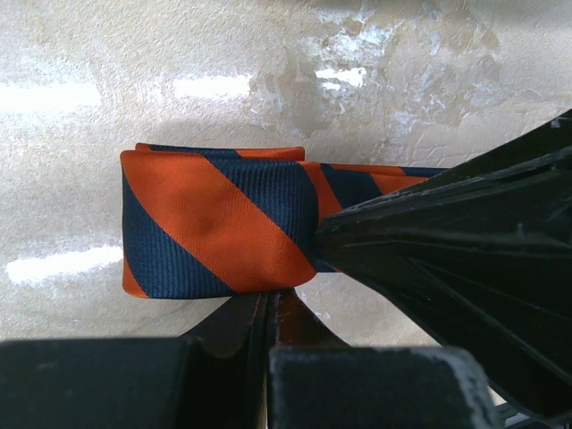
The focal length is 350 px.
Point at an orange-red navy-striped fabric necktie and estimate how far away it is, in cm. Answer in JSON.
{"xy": [221, 222], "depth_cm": 10.2}
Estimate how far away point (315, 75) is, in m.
0.143
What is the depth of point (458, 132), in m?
0.167
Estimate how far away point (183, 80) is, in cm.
12.9
